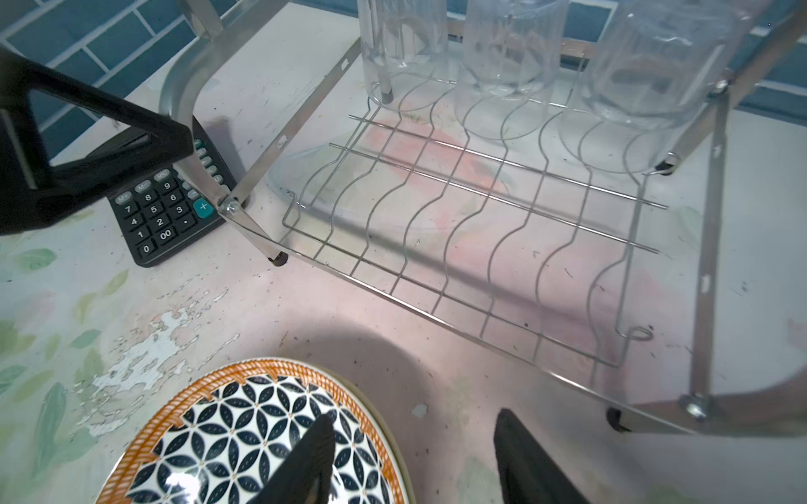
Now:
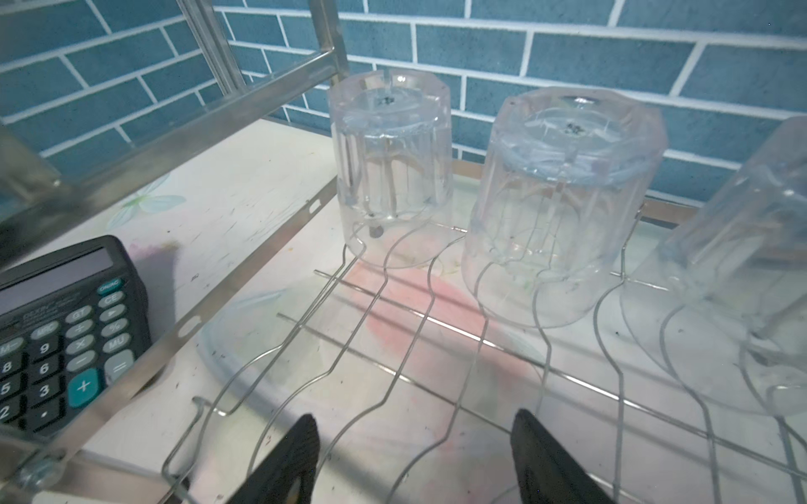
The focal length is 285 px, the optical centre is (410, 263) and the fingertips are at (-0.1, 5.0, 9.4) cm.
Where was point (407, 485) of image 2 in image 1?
[417, 242]
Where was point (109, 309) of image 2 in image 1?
[202, 159]
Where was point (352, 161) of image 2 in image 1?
[374, 20]
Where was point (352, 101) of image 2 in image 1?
out of view
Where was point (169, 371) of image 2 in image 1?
[253, 200]
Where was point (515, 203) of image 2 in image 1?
[487, 48]
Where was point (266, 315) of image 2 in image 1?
[310, 163]
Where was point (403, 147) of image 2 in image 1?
[410, 8]
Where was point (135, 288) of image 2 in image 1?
[211, 147]
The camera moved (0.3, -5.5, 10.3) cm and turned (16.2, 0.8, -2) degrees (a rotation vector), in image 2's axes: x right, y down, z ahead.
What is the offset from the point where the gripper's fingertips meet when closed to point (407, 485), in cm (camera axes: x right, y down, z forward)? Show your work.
Match in image 1: (417, 242)
Lens distortion: small, but non-square pixels can throw off triangulation
Estimated depth: about 15.2 cm
Right of the camera: about -0.2 cm
Down from the camera: about 11.1 cm
Offset = (right, down, depth) - fingertips = (-0.2, 11.1, 15.2) - (-0.1, 5.0, 9.4) = (-0.1, 6.1, 5.8) cm
Between the fingers? no
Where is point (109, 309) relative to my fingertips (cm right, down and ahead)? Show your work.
Match in image 1: (202, 159)
Lens distortion: small
Corrected for the turn = (202, 159) rotated by (-16.2, -0.8, 2) degrees = (211, 237)
Disparity in x = 211 - 109 = 102 px
Pixels from centre = 211 - 410 = -199 px
Depth = (focal length * move right - pixels from centre * move ahead) / disparity = (285 * 0.3 - (-199) * 10.3) / 102 = (85.5 - (-2049.7)) / 102 = 2135.2 / 102 = 20.9 cm
Right of the camera: about -22.2 cm
Down from the camera: about 3.1 cm
Offset = (right, down, depth) - fingertips = (-22.2, 3.1, 20.9) - (-0.1, 5.0, 9.4) = (-22.1, -1.9, 11.5) cm
Between the fingers? no
